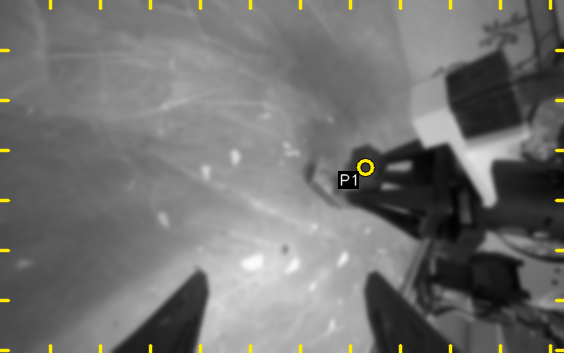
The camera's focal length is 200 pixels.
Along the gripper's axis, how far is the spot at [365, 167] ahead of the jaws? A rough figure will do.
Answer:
0.11 metres in the pointing direction.
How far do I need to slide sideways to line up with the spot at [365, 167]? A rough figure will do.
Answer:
0.08 metres right, roughly.
